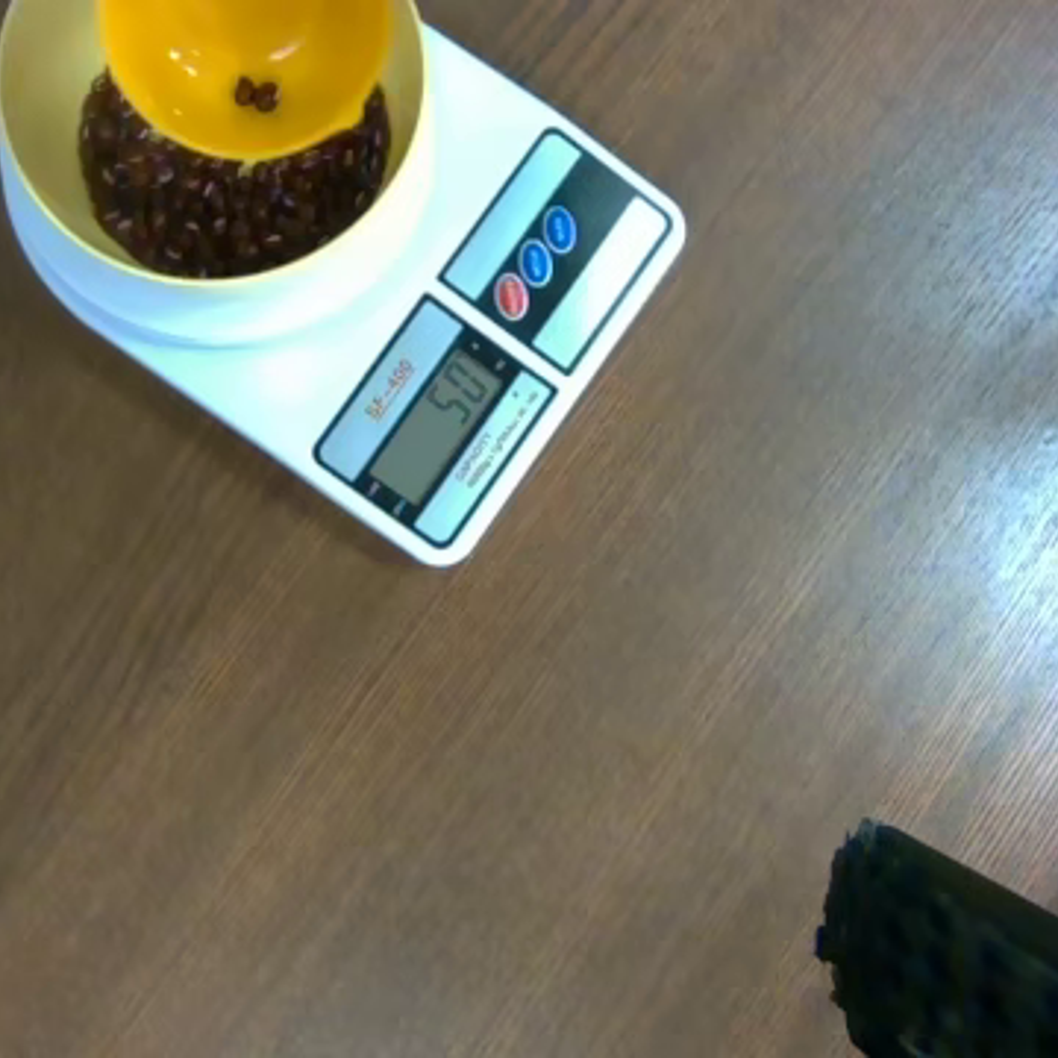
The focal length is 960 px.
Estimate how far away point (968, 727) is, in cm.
33.0
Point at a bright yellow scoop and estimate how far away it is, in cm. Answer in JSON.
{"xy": [330, 74], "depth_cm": 22.1}
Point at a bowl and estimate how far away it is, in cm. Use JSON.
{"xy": [239, 310], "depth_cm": 28.8}
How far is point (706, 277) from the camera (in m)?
0.345
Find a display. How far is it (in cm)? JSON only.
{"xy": [462, 392], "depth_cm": 32.0}
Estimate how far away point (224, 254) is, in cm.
29.3
